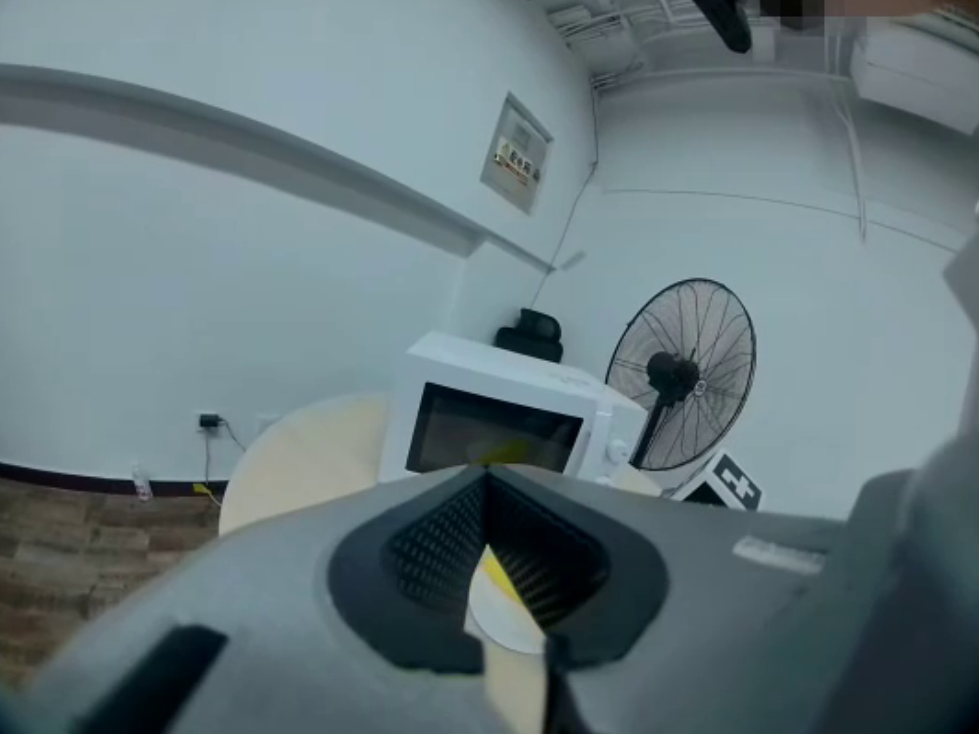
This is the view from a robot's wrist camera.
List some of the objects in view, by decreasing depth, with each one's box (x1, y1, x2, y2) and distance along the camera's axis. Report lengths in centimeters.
- black object: [495, 309, 563, 362], 168.6 cm
- electrical panel box: [482, 96, 552, 213], 139.4 cm
- black pedestal fan: [607, 280, 756, 471], 92.7 cm
- white microwave oven: [379, 333, 646, 484], 42.2 cm
- black object: [683, 484, 727, 508], 16.1 cm

